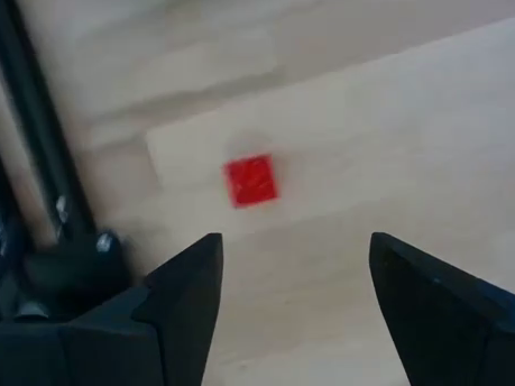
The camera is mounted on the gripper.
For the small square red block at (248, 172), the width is 3 cm.
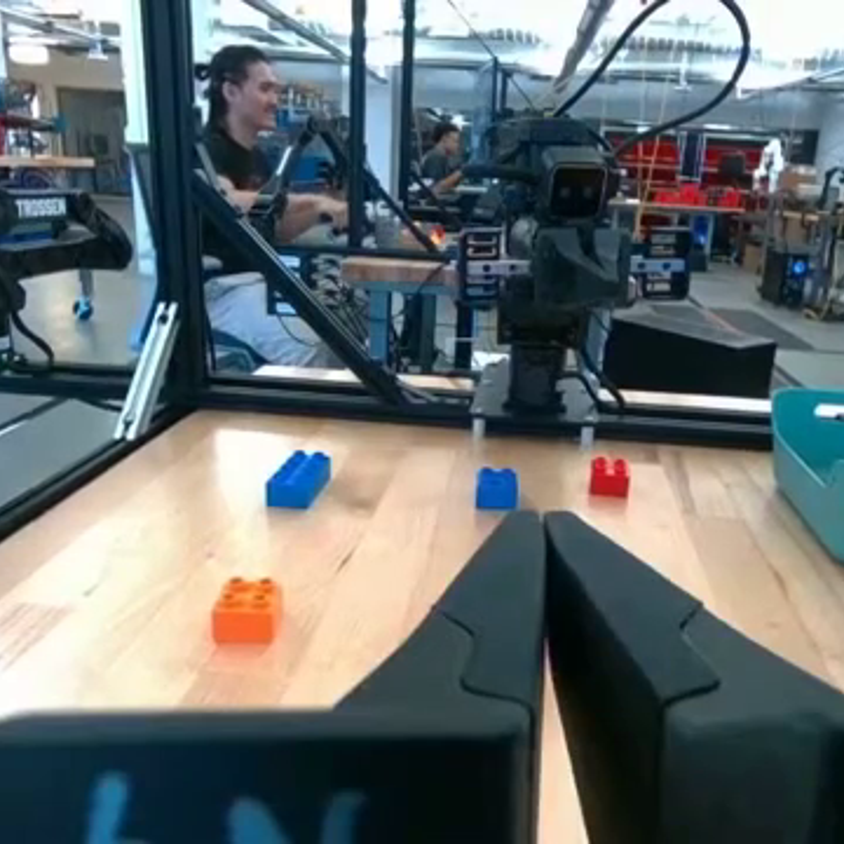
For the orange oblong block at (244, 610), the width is 4 cm.
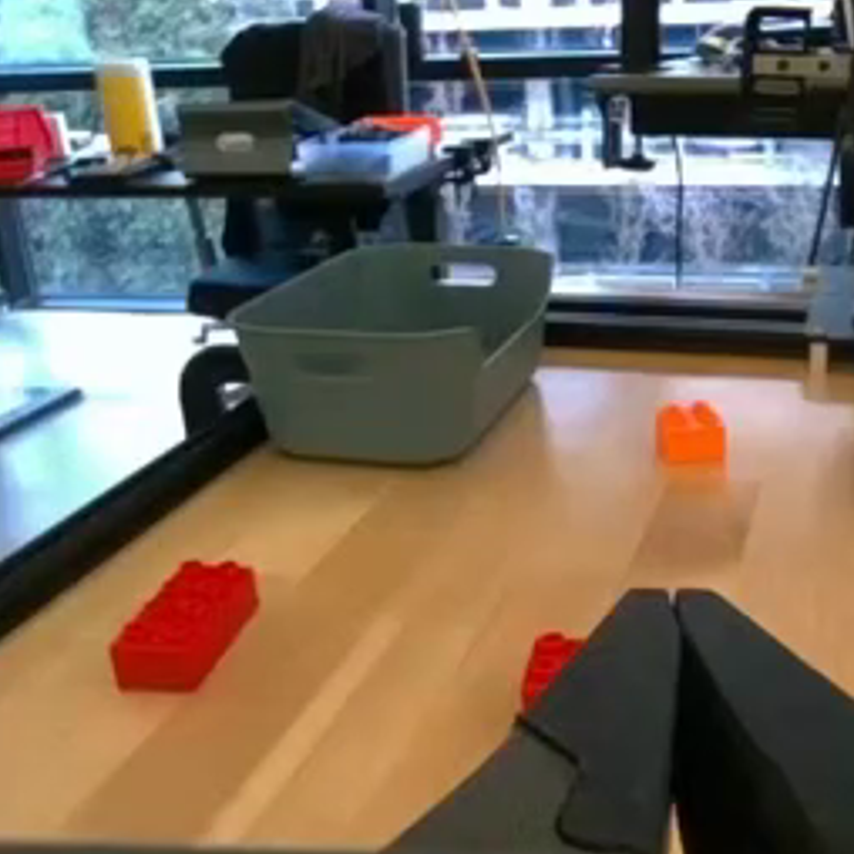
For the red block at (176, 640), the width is 3 cm.
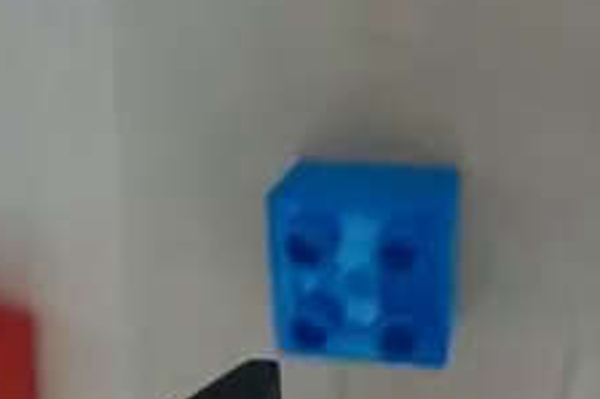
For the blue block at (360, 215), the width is 3 cm.
